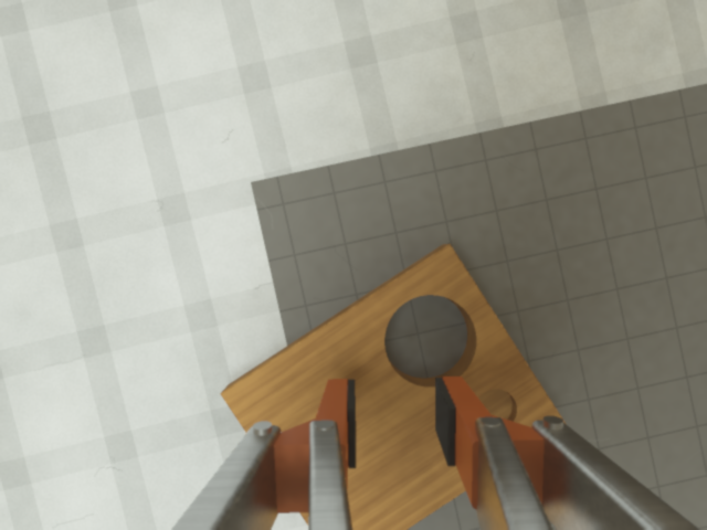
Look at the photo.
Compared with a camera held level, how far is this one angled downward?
88 degrees
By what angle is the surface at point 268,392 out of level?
0 degrees
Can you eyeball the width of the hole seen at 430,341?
34 mm
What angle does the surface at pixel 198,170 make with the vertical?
90 degrees
